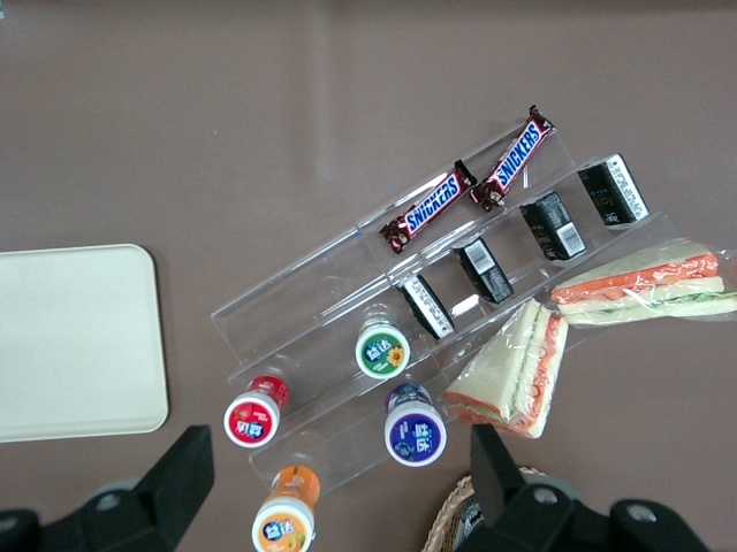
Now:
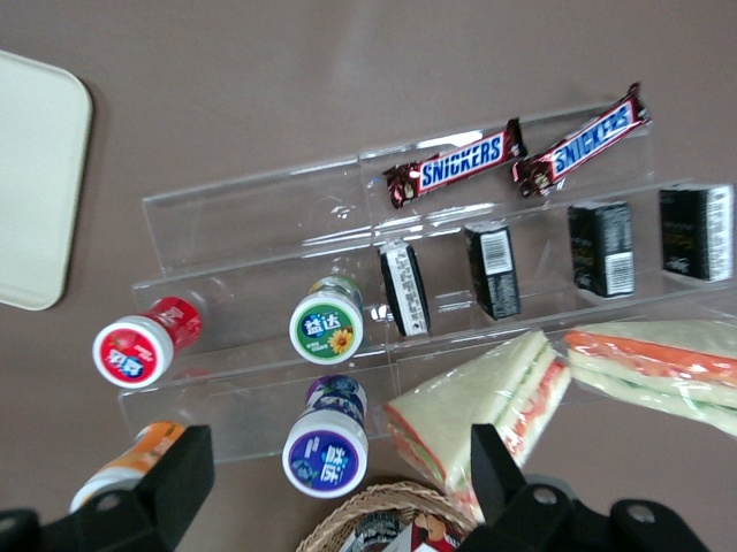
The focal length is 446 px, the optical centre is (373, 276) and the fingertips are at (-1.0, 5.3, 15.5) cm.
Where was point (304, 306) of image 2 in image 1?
[361, 341]
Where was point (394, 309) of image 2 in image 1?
[424, 323]
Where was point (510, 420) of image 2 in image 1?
[532, 363]
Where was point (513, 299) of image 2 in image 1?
[504, 284]
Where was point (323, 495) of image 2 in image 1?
[423, 463]
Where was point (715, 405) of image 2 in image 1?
[663, 301]
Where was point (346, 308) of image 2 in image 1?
[390, 331]
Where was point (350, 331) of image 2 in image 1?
[400, 347]
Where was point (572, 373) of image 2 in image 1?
[567, 320]
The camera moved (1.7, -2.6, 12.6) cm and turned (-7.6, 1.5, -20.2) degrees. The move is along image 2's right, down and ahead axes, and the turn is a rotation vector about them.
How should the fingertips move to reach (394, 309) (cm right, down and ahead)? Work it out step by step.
Same point in image 1: (424, 323)
Lens distortion: small
With the camera's turn undone = (424, 323) rotated by (7.6, -1.5, 20.2) degrees = (403, 277)
Parallax in y = 277 - 309 = -32 px
Pixels from centre = 277 - 276 = 1 px
Depth = (focal length × move down - pixels from centre × move ahead) / parallax = (446 × (-2.6) - 1 × 12.6) / (-32) = (-1159.6 - 12.6) / (-32) = -1172.2 / (-32) = 36.6 cm
Right of the camera = (x - centre x) × depth / focal length = (394 - 373) × 36.6 / 446 = 1.7 cm
Down from the camera = (y - centre y) × depth / focal length = (309 - 276) × 36.6 / 446 = 2.7 cm
Offset = (right, down, depth) - fingertips = (1.7, 2.7, 36.6) - (-1.0, 5.3, 15.5) = (2.7, -2.6, 21.1) cm
Would the fingertips close on that exact spot? no
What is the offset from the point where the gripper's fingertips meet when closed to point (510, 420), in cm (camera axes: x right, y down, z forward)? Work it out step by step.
Same point in image 1: (532, 363)
Lens distortion: small
With the camera's turn undone = (532, 363) rotated by (7.6, -1.5, 20.2) degrees = (487, 349)
Parallax in y = 349 - 420 = -71 px
Pixels from centre = 349 - 276 = 73 px
Depth = (focal length × move down - pixels from centre × move ahead) / parallax = (446 × (-2.6) - 73 × 12.6) / (-71) = (-1159.6 - 919.8) / (-71) = -2079.4 / (-71) = 29.3 cm
Right of the camera = (x - centre x) × depth / focal length = (510 - 373) × 29.3 / 446 = 9.0 cm
Down from the camera = (y - centre y) × depth / focal length = (420 - 276) × 29.3 / 446 = 9.5 cm
Offset = (right, down, depth) - fingertips = (9.0, 9.5, 29.3) - (-1.0, 5.3, 15.5) = (10.0, 4.2, 13.8) cm
Would the fingertips close on that exact spot? no
